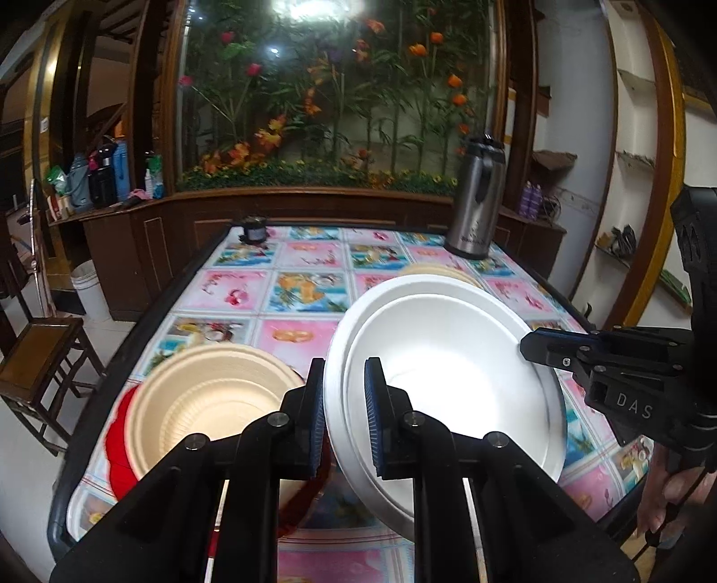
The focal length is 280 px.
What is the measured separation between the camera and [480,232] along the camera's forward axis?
24.22 inches

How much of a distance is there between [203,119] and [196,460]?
5.196 ft

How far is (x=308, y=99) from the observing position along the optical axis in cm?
110.7

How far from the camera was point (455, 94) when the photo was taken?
3.756 feet

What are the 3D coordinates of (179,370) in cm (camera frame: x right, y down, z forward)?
(-13.8, 6.4, 19.4)

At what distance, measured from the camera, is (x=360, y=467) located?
82mm

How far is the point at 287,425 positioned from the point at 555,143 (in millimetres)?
2192

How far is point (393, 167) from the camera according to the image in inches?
53.82

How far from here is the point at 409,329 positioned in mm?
156

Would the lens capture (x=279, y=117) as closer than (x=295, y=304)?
No

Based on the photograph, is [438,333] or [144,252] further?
[144,252]

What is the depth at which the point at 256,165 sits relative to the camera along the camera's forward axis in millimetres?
1265

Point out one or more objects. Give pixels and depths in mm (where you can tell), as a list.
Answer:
- red plate (119, 444)
- wooden chair (41, 354)
- beige bowl (211, 399): 213 mm

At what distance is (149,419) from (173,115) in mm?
1527

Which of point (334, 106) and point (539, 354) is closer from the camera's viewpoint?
point (539, 354)

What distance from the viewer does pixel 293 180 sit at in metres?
1.330

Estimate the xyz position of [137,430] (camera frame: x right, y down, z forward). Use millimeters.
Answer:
(-151, 100, 141)

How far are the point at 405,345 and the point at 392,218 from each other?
1340 millimetres
